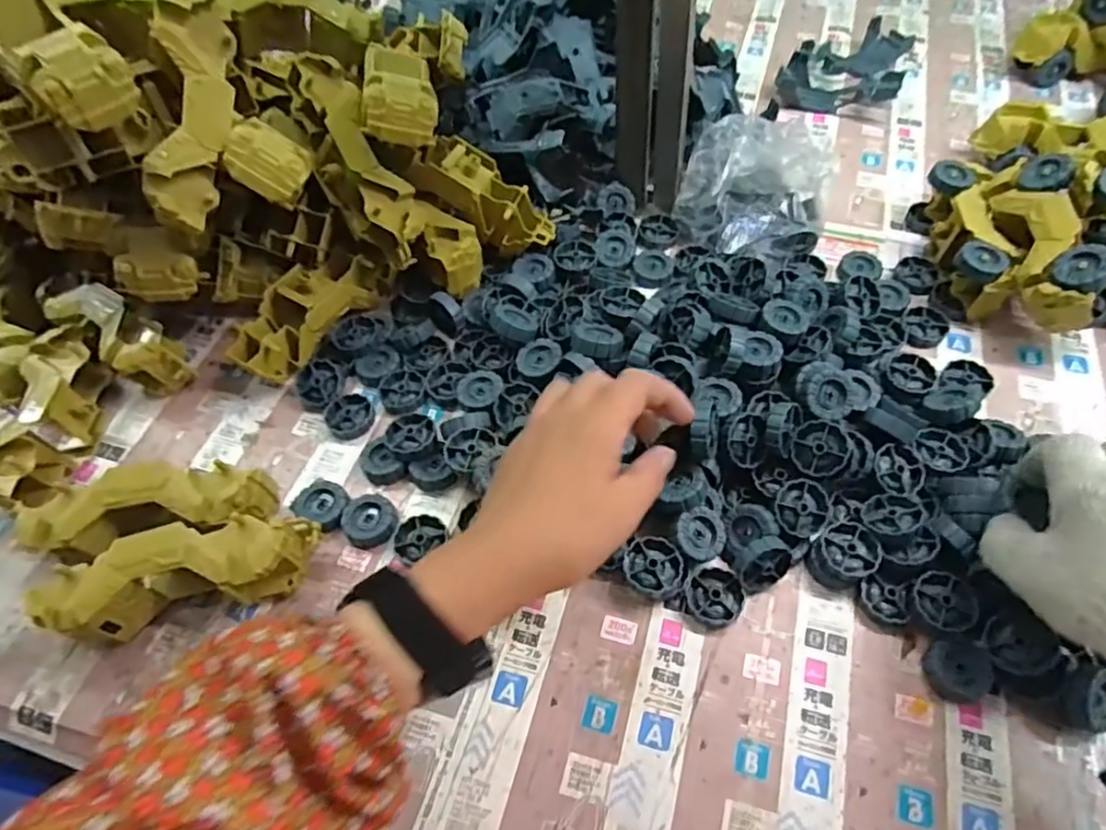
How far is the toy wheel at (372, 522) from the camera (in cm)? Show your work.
Endpoints: (339, 523), (399, 523)
Physical size ~ 4.4 cm
Size in pixels = 399 - 339 = 60 px
Focal length ~ 650 px
Depth = focal length * physical size / size in pixels = 650 * 4.4 / 60 = 47.7 cm
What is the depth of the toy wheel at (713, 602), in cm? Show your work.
Endpoints: (713, 565), (713, 630)
Physical size ~ 4.4 cm
Size in pixels = 630 - 565 = 65 px
Depth = focal length * physical size / size in pixels = 650 * 4.4 / 65 = 44.0 cm
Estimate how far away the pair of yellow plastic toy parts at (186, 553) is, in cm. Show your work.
Endpoints: (25, 609), (319, 527)
Physical size ~ 21.3 cm
Size in pixels = sqrt((319 - 25)**2 + (609 - 527)**2) = 305 px
Depth = focal length * physical size / size in pixels = 650 * 21.3 / 305 = 45.4 cm
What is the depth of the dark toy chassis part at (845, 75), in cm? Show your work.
Endpoints: (774, 97), (913, 47)
Physical size ~ 17.5 cm
Size in pixels = sqrt((913 - 774)**2 + (97 - 47)**2) = 148 px
Depth = focal length * physical size / size in pixels = 650 * 17.5 / 148 = 76.9 cm
